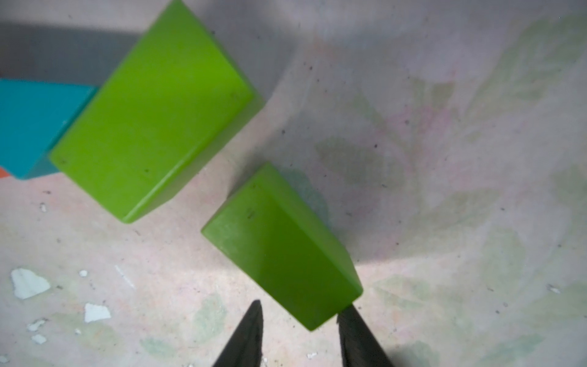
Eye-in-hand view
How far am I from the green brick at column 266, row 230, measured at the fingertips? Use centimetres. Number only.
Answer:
4.6
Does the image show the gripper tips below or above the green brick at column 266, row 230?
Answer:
below
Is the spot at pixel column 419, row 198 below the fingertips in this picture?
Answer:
no
